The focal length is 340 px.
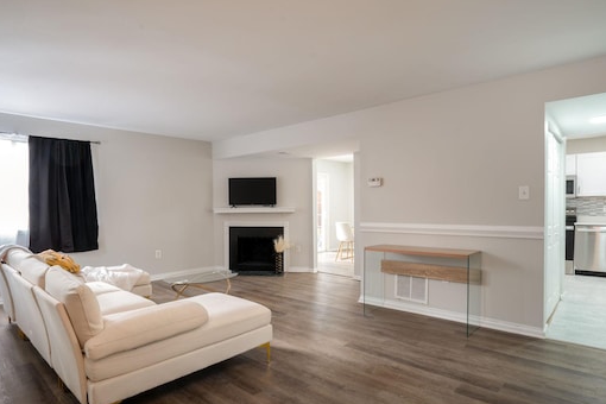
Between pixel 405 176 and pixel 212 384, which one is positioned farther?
pixel 405 176

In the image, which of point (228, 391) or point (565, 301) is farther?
point (565, 301)

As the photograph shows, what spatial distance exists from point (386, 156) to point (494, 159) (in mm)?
1181

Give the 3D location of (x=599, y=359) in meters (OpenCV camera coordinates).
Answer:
(2.36, 1.26, 2.73)

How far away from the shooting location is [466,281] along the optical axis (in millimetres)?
3505

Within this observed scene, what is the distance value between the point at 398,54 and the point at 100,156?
4583 mm

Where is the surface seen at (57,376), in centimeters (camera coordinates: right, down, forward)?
(-180, 128, 245)

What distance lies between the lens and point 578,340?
310 cm

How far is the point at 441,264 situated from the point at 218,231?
4.30 metres

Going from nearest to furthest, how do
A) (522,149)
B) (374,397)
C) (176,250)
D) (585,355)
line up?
(374,397) → (585,355) → (522,149) → (176,250)

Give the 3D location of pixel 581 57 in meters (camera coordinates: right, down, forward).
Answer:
(2.32, -1.20, 2.94)

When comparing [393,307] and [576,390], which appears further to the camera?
[393,307]

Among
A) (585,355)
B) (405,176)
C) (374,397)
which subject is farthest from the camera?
(405,176)

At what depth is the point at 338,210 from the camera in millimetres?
9160

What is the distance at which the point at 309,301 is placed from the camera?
14.4 feet

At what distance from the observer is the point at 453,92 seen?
370cm

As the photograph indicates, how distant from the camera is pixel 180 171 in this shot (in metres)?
6.16

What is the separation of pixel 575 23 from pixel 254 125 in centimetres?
393

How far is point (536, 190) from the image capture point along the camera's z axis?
10.6 ft

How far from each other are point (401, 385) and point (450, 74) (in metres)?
2.73

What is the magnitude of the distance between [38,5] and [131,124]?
319cm

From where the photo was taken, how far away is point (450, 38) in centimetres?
261

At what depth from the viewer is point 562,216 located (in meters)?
4.51
